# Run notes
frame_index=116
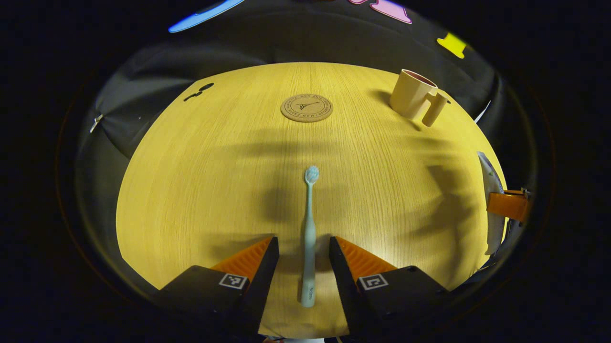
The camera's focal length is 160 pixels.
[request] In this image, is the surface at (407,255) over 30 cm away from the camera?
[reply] no
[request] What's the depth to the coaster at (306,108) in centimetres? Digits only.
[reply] 24.2
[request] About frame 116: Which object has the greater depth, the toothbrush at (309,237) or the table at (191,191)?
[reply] table
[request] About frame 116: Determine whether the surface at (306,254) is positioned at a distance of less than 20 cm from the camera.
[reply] yes
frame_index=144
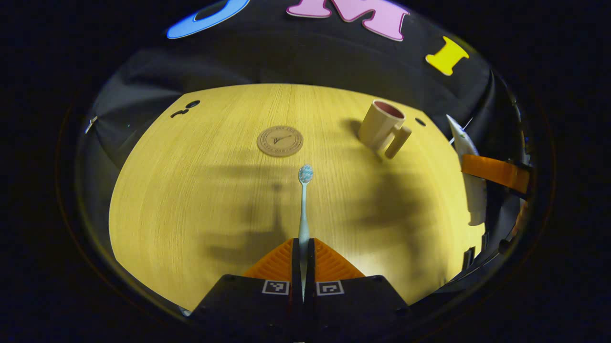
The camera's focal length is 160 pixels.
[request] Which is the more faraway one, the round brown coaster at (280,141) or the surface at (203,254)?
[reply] round brown coaster at (280,141)
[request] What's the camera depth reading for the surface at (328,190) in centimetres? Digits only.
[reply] 23.6
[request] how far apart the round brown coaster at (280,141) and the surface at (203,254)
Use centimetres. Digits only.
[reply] 25.9
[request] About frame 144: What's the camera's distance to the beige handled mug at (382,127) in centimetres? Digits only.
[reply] 25.4
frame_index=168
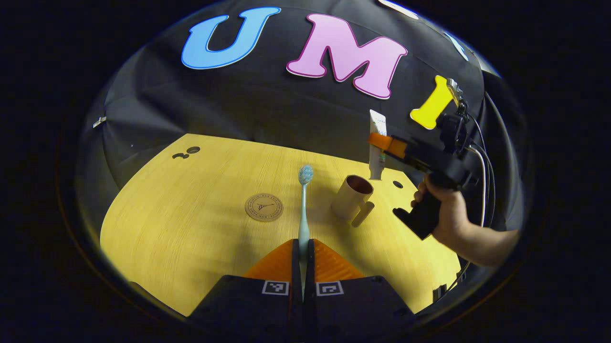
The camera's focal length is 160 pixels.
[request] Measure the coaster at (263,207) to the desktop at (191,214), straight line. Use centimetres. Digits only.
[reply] 17.5
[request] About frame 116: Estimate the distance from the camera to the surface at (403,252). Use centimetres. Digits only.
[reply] 12.9
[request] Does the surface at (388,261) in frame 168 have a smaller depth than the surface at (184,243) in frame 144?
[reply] no
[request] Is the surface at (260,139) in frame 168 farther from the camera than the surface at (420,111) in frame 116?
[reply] yes
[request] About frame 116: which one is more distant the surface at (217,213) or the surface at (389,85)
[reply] surface at (389,85)
